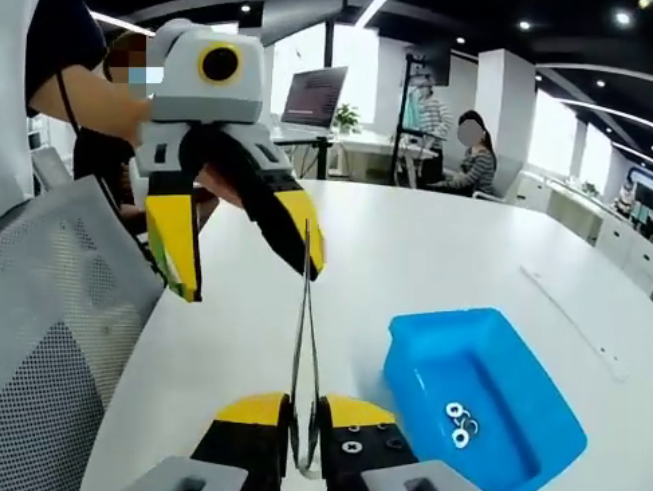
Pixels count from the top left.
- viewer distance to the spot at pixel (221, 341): 9 inches.
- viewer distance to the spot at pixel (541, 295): 14 inches.
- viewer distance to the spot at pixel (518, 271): 17 inches.
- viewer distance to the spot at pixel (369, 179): 117 inches.
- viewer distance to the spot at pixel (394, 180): 92 inches.
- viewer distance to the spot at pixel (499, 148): 138 inches.
